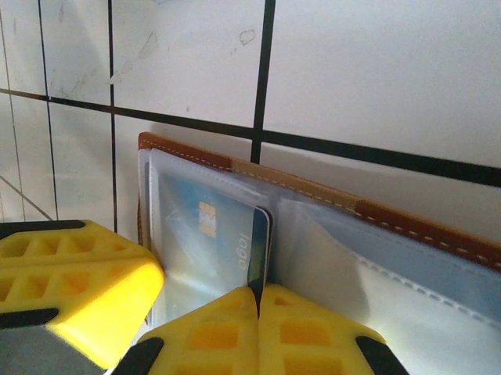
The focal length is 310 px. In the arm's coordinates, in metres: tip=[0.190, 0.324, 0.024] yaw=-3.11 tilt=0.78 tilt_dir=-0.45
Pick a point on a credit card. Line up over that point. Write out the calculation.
Credit card: at (205, 235)
Spot straight below the gripper: (283, 289)
Offset right in the image: about -0.022 m
Offset up in the image: about 0.018 m
Image right, in the arm's axes = (cos(yaw), sin(yaw)) = (cos(-3.11), sin(-3.11)) = (-1.000, -0.032)
Image up, in the arm's axes = (-sin(yaw), cos(yaw)) = (0.032, -1.000)
Move = offset right * image right + offset up * image up = -0.022 * (-1.000, -0.032) + 0.018 * (0.032, -1.000) = (0.023, -0.017) m
Target = tip + move = (0.190, 0.324) + (0.023, -0.017) = (0.213, 0.307) m
Distance to move = sqrt(0.023^2 + (-0.017)^2) = 0.029 m
Lined up before the move (within 0.02 m)? 0.029 >= 0.02, so no
